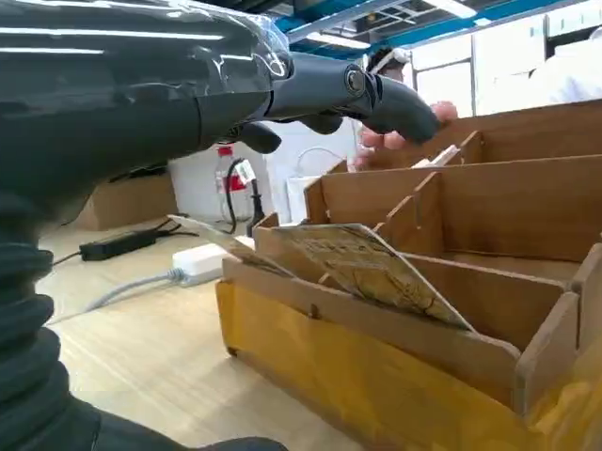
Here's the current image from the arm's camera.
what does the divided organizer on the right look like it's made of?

Thin brown wood or fiberboard

Give the depth of the box at (x=537, y=187) relative to the camera. Round it.

18 cm

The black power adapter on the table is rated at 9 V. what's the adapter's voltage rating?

9 V

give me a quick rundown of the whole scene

A dark robotic hand reaches in from the left over a brown divided organizer with flat card-like pieces leaning in its front compartments. Behind it on the table are a black power adapter, a white power strip, a clear bottle with a red label and a cardboard box. A person is partly visible in the background of a bright indoor workspace.

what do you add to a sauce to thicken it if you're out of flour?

A cornstarch slurry

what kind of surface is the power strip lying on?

A light wood-look tabletop

How far apart are pixel (x=449, y=167) and the box at (x=537, y=187) in real space, point to point? Round it.

5 cm

